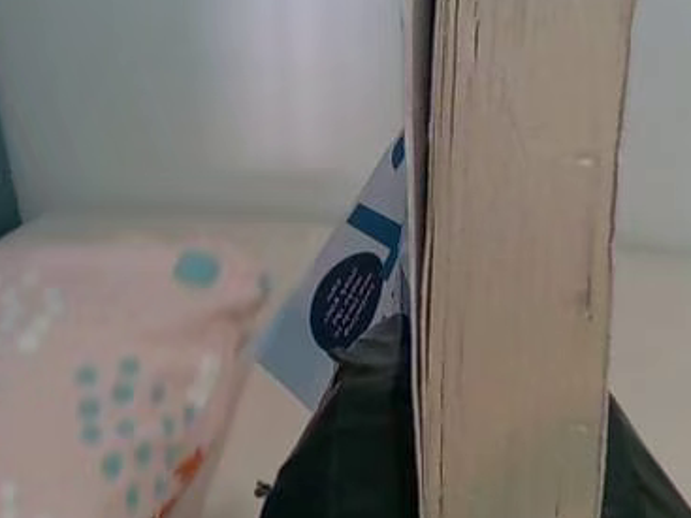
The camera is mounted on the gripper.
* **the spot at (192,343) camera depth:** 53.8 cm.
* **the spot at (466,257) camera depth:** 6.4 cm.
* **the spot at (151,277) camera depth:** 57.3 cm.
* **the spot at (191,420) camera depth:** 51.0 cm.
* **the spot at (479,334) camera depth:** 6.4 cm.
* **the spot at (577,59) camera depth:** 6.3 cm.
